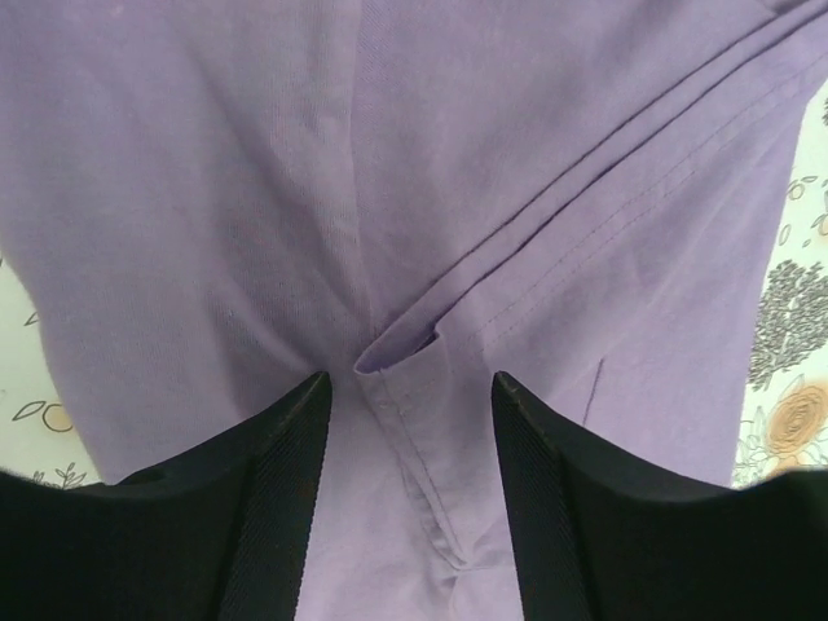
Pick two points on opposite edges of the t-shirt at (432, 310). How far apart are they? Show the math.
Real size ≈ 24.8 cm
Edges: (38, 310), (756, 310)
Size in pixels = 756 - 38 = 718 px
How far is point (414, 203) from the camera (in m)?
0.142
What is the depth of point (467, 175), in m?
0.145
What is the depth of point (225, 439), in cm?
9.3
